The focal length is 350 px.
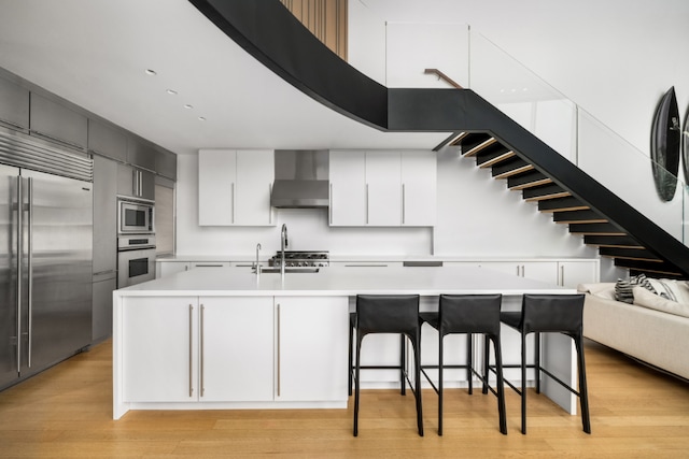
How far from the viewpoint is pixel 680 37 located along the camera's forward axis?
556 centimetres

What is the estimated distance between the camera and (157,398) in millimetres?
2367

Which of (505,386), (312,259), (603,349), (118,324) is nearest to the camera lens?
(118,324)

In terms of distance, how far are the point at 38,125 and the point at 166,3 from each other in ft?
6.73

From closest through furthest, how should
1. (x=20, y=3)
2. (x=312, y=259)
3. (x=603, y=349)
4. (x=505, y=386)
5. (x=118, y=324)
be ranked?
(x=20, y=3), (x=118, y=324), (x=505, y=386), (x=603, y=349), (x=312, y=259)

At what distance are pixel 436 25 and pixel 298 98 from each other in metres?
2.10

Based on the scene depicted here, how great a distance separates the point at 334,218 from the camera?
5086 millimetres

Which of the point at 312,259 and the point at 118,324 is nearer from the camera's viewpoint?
the point at 118,324

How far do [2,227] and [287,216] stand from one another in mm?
3309

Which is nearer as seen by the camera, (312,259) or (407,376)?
(407,376)

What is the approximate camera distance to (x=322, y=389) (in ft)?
7.89

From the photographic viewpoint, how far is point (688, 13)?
552cm

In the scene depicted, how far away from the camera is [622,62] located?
551 cm

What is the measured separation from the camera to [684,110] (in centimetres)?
566

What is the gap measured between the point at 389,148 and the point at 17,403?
4575 millimetres

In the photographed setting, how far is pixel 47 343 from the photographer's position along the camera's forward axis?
3023mm

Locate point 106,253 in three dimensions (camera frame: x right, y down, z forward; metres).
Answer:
(-2.57, 0.25, 3.81)

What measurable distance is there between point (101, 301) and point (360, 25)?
166 inches

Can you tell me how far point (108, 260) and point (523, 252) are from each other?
5637 millimetres

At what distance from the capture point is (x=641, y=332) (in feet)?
9.54

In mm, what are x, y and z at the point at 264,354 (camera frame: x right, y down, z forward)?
(-540, 840, 2383)

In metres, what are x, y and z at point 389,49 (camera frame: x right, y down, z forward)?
(0.51, -2.06, 4.05)
